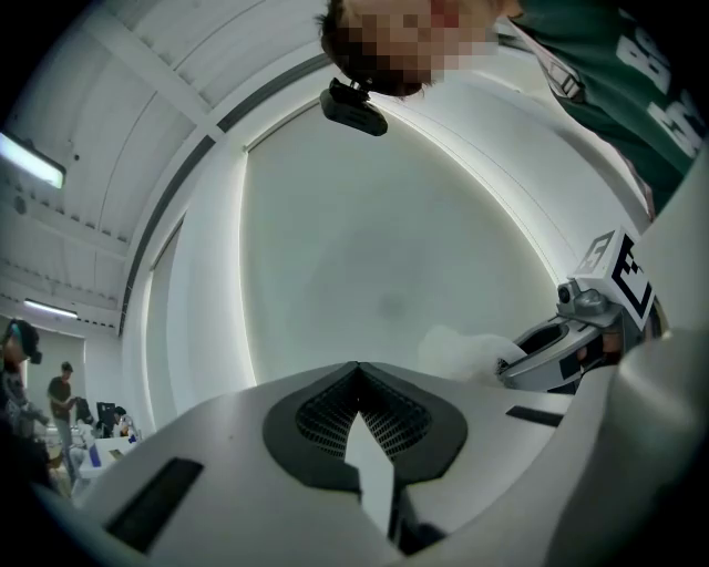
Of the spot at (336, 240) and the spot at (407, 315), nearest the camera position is the spot at (407, 315).
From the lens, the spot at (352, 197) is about 417 mm away.
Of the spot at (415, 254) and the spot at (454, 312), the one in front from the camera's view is the spot at (454, 312).
